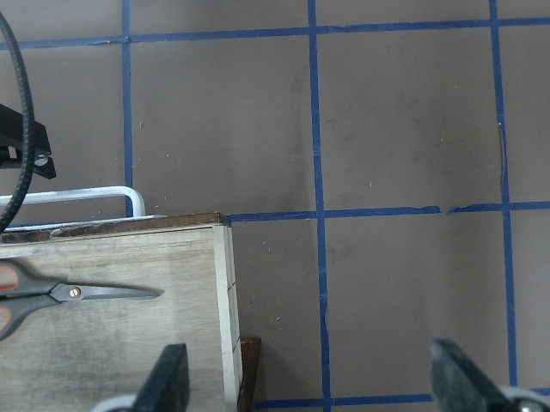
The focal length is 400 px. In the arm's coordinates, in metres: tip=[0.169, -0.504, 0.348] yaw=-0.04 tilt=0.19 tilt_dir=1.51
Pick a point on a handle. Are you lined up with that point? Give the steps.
Handle: pixel (15, 308)
Where the gripper would land: (288, 276)
Error right in the image ≈ -0.231 m
Error up in the image ≈ -0.007 m
Image right, in the arm's axes = (cos(yaw), sin(yaw)) = (cos(-0.04), sin(-0.04)) = (0.999, -0.040)
Image up, in the arm's axes = (-sin(yaw), cos(yaw)) = (0.040, 0.999)
Move = error right × image right + error up × image up = -0.231 × (0.999, -0.040) + (-0.007) × (0.040, 0.999) = (-0.231, 0.002) m
Goal = tip + move = (0.169, -0.504) + (-0.231, 0.002) = (-0.062, -0.502) m
Distance to move = √((-0.231)² + 0.002²) = 0.231 m
Lined up (within 0.02 m)? 0.231 ≥ 0.02, so no
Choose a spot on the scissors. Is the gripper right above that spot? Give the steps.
Scissors: pixel (26, 293)
Where the gripper would land: (288, 276)
Error right in the image ≈ -0.225 m
Error up in the image ≈ 0.004 m
Image right, in the arm's axes = (cos(yaw), sin(yaw)) = (cos(-0.04), sin(-0.04)) = (0.999, -0.040)
Image up, in the arm's axes = (-sin(yaw), cos(yaw)) = (0.040, 0.999)
Move = error right × image right + error up × image up = -0.225 × (0.999, -0.040) + 0.004 × (0.040, 0.999) = (-0.225, 0.013) m
Goal = tip + move = (0.169, -0.504) + (-0.225, 0.013) = (-0.056, -0.491) m
Distance to move = √((-0.225)² + 0.013²) = 0.225 m
Lined up (within 0.02 m)? 0.225 ≥ 0.02, so no
